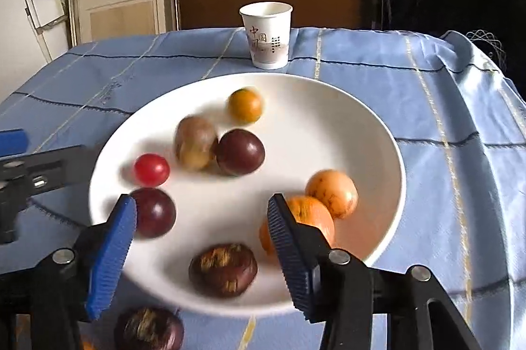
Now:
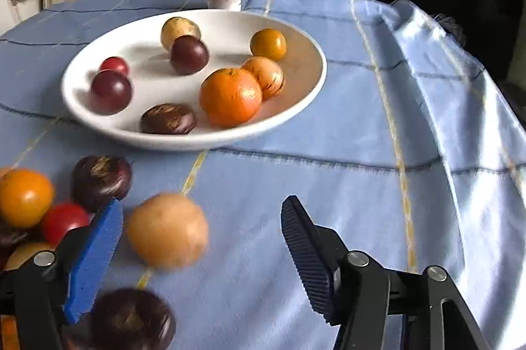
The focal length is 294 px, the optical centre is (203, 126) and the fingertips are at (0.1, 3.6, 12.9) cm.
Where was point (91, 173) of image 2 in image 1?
[136, 334]
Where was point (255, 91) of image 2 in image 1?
[329, 227]
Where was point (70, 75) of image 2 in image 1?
[100, 172]
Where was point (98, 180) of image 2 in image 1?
[146, 344]
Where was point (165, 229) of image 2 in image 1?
out of view
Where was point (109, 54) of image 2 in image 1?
[144, 138]
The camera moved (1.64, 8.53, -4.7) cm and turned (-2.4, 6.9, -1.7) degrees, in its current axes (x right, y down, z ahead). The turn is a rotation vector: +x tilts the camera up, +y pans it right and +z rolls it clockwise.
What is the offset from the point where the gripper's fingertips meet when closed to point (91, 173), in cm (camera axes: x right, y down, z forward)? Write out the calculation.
Same point in image 1: (136, 334)
Lens distortion: too large to triangulate
Estimated depth ≈ 18.8 cm
Right of the camera ≈ -7.7 cm
Down from the camera ≈ 3.2 cm
Offset = (right, down, depth) − fingertips = (-7.7, 3.2, 18.8) − (0.1, 3.6, 12.9) = (-7.8, -0.4, 5.9) cm
Between the fingers? no
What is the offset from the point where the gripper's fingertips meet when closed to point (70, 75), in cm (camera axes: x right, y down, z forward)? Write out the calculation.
Same point in image 1: (100, 172)
Lens distortion: too large to triangulate
Estimated depth ≈ 27.1 cm
Right of the camera ≈ -13.5 cm
Down from the camera ≈ -5.1 cm
Offset = (right, down, depth) − fingertips = (-13.5, -5.1, 27.1) − (0.1, 3.6, 12.9) = (-13.6, -8.7, 14.2) cm
Between the fingers? no
